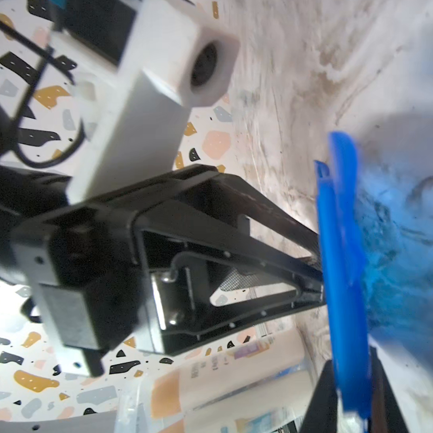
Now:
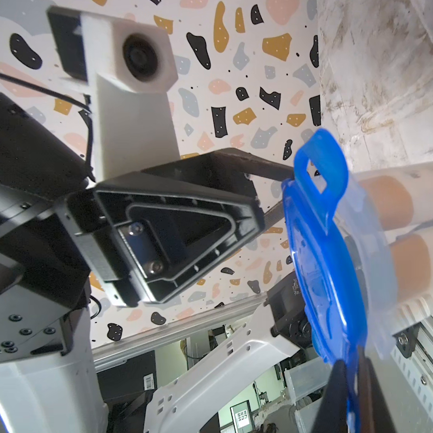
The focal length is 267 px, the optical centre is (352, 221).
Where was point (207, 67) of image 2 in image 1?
hidden
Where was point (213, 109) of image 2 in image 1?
hidden
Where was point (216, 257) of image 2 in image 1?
moved
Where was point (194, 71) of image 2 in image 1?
hidden
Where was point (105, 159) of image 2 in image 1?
moved
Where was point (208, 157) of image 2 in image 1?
moved
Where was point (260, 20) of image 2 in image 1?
[197, 158]
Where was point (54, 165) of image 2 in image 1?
moved
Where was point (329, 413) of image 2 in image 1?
on the gripper
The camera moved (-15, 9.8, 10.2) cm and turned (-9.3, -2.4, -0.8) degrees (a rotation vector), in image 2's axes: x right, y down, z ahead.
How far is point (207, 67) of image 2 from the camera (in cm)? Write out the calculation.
In image 1: hidden, so can't triangulate
Depth ≈ 45.8 cm
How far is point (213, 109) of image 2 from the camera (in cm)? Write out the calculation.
In image 1: hidden, so can't triangulate
Depth ≈ 49.0 cm
